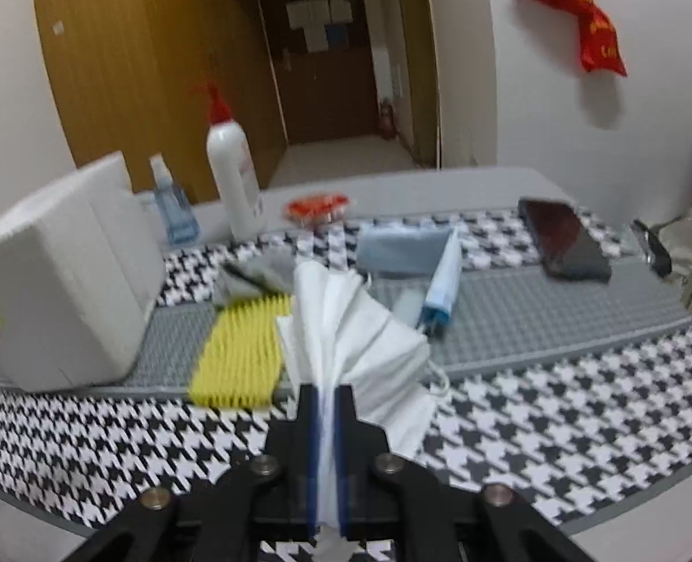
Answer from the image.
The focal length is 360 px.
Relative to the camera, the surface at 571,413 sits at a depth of 0.189 m.
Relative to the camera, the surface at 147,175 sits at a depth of 1.354 m.
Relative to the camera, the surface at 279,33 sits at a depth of 2.980 m.
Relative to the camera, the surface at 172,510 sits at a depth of 0.056 m.
